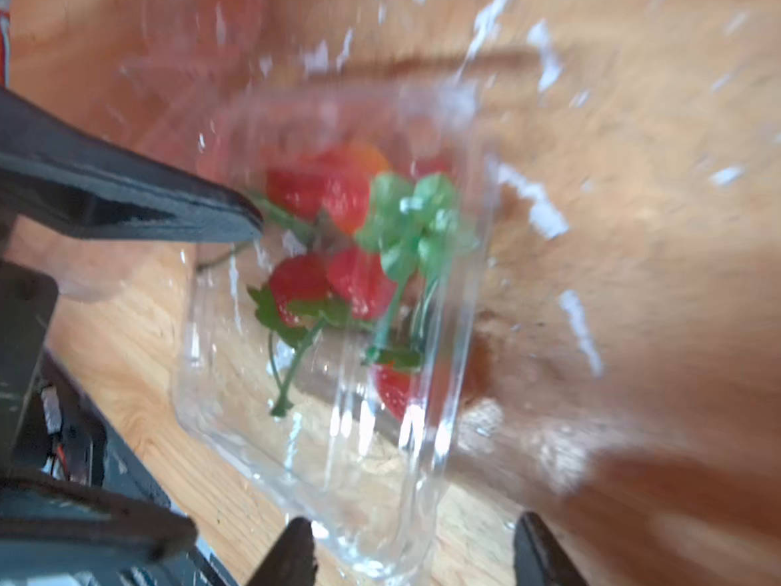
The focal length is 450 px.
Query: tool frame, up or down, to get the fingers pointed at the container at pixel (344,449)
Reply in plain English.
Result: In gripper coordinates, pointing straight at the container at pixel (344,449) requires the gripper to move down.
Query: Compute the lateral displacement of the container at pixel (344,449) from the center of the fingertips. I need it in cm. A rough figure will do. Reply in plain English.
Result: The lateral shift required before the jaws line up with the container at pixel (344,449) is 3 cm left.
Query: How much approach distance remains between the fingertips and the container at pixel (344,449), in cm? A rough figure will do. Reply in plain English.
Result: The gripper's remaining advance to be level with the container at pixel (344,449) is 5 cm.
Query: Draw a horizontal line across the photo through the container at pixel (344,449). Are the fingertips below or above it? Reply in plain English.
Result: In the photo, the fingertips are below the container at pixel (344,449).
